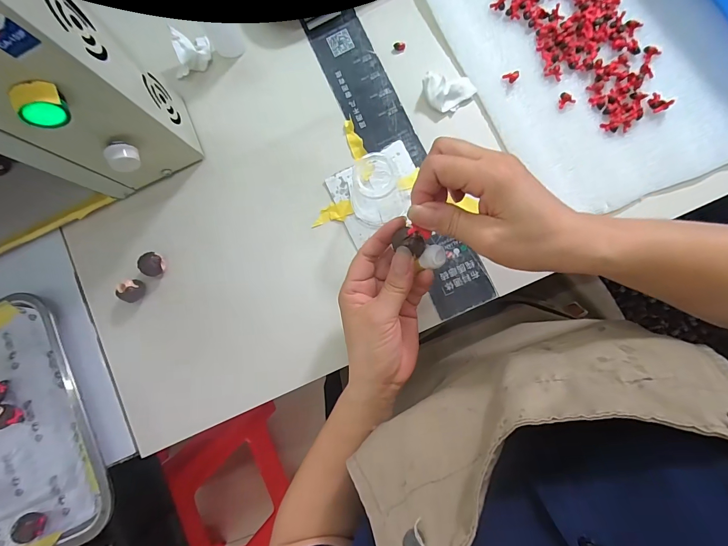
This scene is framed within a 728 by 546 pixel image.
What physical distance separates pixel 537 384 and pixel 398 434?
105 mm

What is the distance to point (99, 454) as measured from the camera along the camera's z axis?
0.344 m

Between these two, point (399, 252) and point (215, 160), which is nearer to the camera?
point (399, 252)

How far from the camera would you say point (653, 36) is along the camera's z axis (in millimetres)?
334

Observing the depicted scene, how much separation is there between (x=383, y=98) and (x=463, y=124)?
0.089 meters

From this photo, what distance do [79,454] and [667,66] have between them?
0.705 meters

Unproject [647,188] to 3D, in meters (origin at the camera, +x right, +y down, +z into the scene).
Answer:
(0.266, -0.079, 0.324)

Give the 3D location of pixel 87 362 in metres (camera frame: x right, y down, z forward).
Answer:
(-0.293, 0.095, 0.366)

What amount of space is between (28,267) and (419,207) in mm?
450

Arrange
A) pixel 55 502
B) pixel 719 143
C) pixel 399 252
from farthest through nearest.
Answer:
pixel 55 502, pixel 719 143, pixel 399 252

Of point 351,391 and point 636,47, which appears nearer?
point 351,391

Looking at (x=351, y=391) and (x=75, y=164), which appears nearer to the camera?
(x=351, y=391)

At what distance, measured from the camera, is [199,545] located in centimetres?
71.4

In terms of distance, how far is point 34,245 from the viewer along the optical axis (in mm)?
388

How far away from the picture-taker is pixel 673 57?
1.081 feet

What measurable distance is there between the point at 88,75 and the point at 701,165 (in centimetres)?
51.6

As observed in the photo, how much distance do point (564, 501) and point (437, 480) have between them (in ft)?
0.233

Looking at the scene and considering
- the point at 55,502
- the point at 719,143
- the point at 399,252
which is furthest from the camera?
the point at 55,502

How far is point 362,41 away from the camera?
1.232 feet

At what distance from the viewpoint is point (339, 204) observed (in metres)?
0.358

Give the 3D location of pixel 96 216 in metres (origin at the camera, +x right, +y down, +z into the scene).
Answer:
(-0.305, -0.065, 0.394)

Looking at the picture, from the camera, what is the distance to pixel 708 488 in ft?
0.523

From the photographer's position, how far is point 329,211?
1.181ft
